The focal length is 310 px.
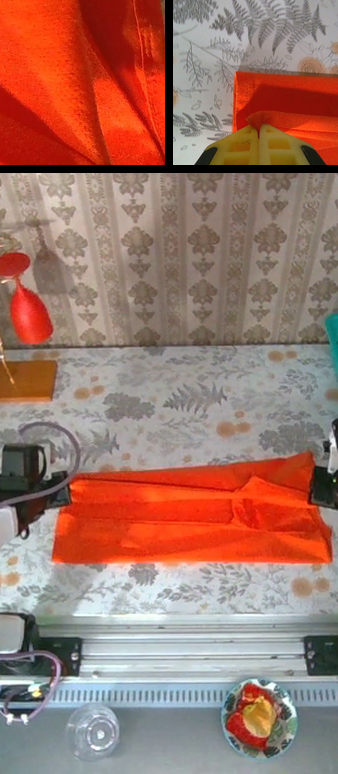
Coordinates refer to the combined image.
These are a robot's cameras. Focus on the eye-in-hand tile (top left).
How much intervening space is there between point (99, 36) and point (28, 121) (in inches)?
2.75

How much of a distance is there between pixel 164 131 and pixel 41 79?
0.09 m

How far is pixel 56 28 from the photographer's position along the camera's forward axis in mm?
123

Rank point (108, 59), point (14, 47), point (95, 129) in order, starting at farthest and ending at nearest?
1. point (108, 59)
2. point (14, 47)
3. point (95, 129)

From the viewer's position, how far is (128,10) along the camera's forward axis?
0.17 metres

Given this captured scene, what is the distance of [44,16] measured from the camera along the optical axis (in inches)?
4.96

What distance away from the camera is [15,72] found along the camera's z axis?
0.13 meters

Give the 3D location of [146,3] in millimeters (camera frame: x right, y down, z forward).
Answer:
(34, -42, 164)

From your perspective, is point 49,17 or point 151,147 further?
point 151,147

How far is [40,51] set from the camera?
0.403 ft

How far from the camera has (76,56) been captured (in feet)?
0.39

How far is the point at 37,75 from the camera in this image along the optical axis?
12.2 centimetres

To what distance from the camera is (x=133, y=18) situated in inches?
6.55

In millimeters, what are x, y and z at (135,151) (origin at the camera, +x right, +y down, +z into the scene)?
(30, 39, 175)

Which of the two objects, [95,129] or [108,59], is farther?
[108,59]

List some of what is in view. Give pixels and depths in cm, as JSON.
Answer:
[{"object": "t-shirt", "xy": [5, 66], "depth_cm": 13.1}]

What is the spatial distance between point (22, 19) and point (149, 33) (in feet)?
0.23

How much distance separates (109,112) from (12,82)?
64mm
